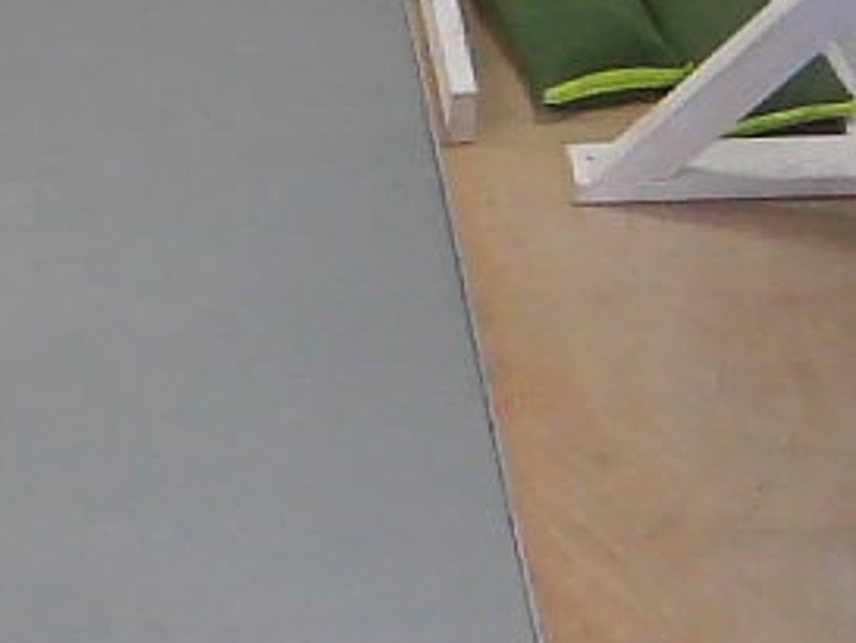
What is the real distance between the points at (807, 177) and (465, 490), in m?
0.677
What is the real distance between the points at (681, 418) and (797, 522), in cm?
16.9
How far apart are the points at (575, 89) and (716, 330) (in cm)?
42.8
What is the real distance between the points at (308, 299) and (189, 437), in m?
0.260
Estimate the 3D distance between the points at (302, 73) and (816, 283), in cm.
73.3
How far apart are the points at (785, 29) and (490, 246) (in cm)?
40.5
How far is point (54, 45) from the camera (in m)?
2.146
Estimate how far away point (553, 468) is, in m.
1.632
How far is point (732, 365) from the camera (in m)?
1.732
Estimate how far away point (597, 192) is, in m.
1.897
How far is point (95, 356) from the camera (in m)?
1.768
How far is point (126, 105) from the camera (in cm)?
210.4
